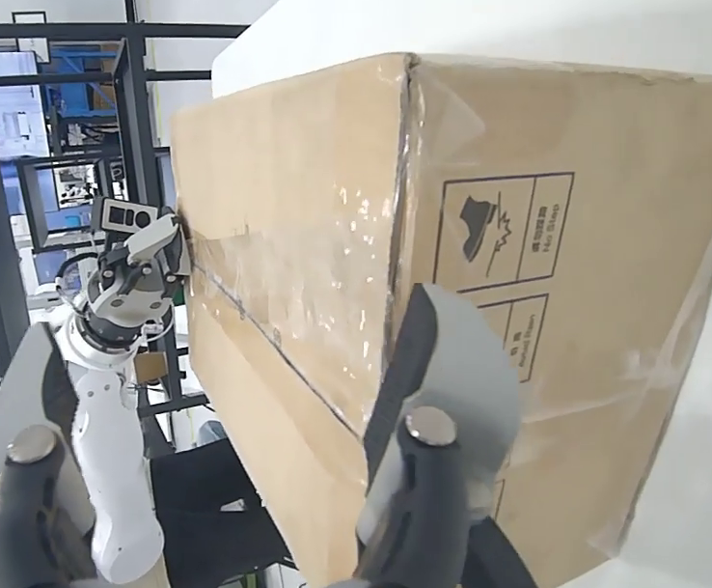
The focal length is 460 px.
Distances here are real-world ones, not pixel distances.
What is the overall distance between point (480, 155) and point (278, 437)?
17.3 centimetres

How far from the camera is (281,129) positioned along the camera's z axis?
0.178 metres

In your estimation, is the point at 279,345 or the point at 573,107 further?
the point at 279,345

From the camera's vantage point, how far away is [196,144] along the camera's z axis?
29.1 cm

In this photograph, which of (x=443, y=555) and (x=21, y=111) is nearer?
(x=443, y=555)

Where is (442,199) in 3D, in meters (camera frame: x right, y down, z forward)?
(0.022, -0.024, 0.133)

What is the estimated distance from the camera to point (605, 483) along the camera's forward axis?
0.242 m

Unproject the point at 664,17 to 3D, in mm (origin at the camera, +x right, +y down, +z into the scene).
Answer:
(128, -114, 214)

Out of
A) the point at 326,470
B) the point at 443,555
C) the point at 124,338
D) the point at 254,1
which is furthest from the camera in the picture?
the point at 254,1

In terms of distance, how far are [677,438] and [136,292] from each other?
0.357 m

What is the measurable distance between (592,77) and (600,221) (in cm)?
4.7

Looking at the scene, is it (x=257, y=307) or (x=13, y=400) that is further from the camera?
(x=257, y=307)

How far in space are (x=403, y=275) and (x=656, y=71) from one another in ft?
0.359

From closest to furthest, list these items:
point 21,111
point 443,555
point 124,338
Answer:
1. point 443,555
2. point 124,338
3. point 21,111

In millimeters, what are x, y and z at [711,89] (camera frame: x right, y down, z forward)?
(121, -69, 179)

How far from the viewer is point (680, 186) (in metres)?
0.188

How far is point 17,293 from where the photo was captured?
2.939 ft

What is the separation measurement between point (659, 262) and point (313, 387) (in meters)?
0.140

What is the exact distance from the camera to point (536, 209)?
15.2 cm

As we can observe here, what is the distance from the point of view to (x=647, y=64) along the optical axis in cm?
22.5

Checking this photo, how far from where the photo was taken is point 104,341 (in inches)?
15.71

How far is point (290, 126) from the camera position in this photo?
0.172 meters

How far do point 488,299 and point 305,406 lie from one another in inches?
3.72
